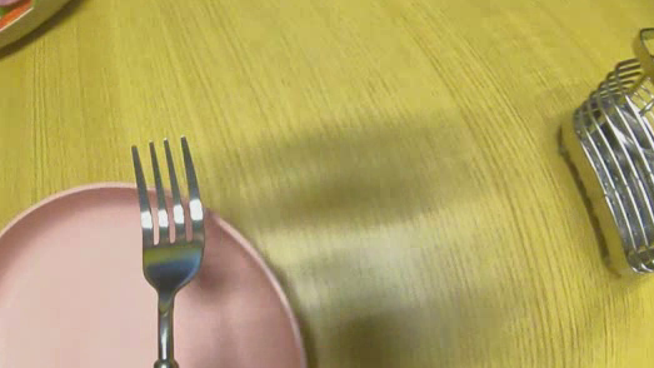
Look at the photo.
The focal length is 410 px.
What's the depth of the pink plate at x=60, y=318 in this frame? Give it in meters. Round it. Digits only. 0.16
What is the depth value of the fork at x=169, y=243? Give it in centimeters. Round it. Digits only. 13
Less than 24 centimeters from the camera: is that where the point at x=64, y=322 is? yep
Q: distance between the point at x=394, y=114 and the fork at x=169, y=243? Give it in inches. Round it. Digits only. 5
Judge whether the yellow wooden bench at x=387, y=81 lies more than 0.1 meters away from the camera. yep
